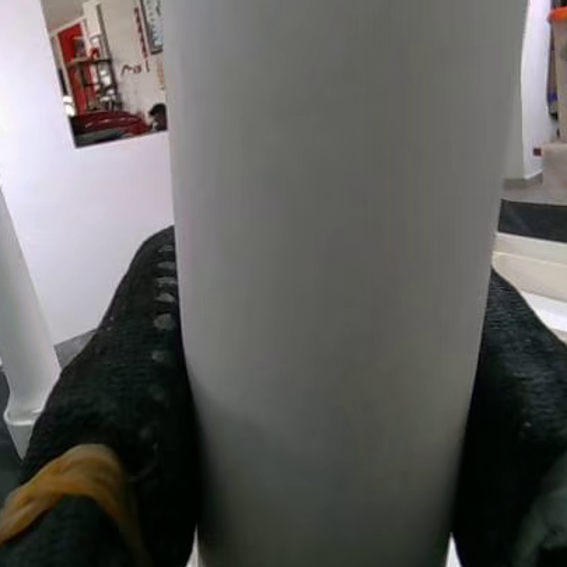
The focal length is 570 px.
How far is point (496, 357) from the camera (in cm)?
6.1
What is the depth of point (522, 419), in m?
0.06
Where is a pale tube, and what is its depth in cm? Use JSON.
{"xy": [342, 51], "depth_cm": 4.9}
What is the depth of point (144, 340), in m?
0.06
